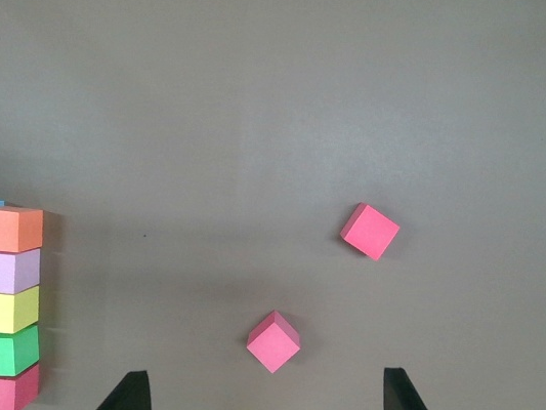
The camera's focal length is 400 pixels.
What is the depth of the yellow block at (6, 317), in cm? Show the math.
Physical size ≈ 6.0 cm
Edges: (4, 294), (8, 333)
Apparent size = sqrt((8 - 4)^2 + (333 - 294)^2) = 39 px
Distance = focal length * physical size / apparent size = 400 * 6.0 / 39 = 61.5 cm
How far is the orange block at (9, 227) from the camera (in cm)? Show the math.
Physical size ≈ 6.5 cm
Edges: (9, 207), (9, 251)
Apparent size = 251 - 207 = 44 px
Distance = focal length * physical size / apparent size = 400 * 6.5 / 44 = 59.1 cm
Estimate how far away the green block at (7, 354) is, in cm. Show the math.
Physical size ≈ 6.5 cm
Edges: (4, 333), (10, 375)
Apparent size = sqrt((10 - 4)^2 + (375 - 333)^2) = 42 px
Distance = focal length * physical size / apparent size = 400 * 6.5 / 42 = 61.9 cm
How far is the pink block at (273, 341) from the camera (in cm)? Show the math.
Physical size ≈ 6.9 cm
Edges: (257, 357), (290, 326)
Apparent size = sqrt((290 - 257)^2 + (357 - 326)^2) = 45 px
Distance = focal length * physical size / apparent size = 400 * 6.9 / 45 = 61.3 cm
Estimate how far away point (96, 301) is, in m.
0.653
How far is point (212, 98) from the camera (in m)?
0.616
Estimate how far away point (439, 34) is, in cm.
60.6
